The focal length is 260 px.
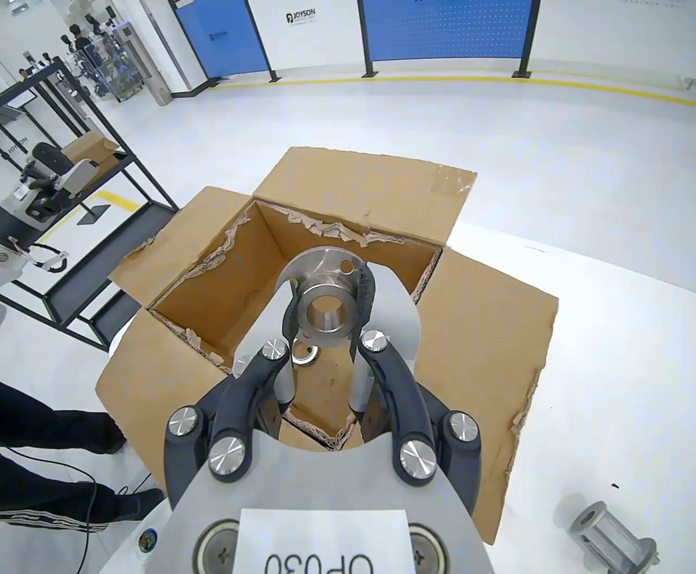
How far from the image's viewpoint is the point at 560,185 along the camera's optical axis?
134.4 centimetres

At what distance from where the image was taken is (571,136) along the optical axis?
5.017 ft

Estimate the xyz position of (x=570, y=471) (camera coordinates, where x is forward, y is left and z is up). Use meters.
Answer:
(0.266, -0.274, -0.226)

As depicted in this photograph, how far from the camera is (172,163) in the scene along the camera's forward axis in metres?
2.581

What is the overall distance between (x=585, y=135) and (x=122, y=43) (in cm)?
535.1

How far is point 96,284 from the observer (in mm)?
1128

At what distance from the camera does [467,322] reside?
0.254 m

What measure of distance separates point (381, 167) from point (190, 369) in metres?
0.353

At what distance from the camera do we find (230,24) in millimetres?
3048

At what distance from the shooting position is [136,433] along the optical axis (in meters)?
0.251

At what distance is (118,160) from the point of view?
3.521 ft

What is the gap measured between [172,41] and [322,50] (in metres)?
2.262

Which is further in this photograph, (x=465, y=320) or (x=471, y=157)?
(x=471, y=157)

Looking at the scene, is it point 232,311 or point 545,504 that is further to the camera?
point 232,311

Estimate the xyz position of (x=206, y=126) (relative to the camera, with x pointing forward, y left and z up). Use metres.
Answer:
(2.974, 1.481, 1.741)

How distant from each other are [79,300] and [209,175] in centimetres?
156.0

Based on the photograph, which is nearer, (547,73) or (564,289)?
(564,289)
